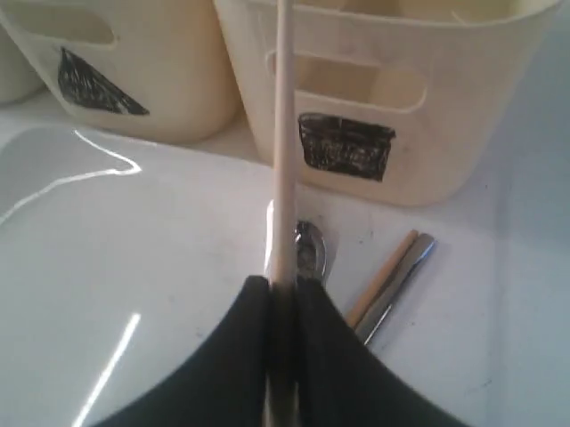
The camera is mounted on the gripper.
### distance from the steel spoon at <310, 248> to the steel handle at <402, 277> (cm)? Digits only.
5.8

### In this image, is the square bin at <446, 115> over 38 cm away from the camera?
No.

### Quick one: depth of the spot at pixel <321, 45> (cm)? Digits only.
19.9

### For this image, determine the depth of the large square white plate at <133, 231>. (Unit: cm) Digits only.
29.9

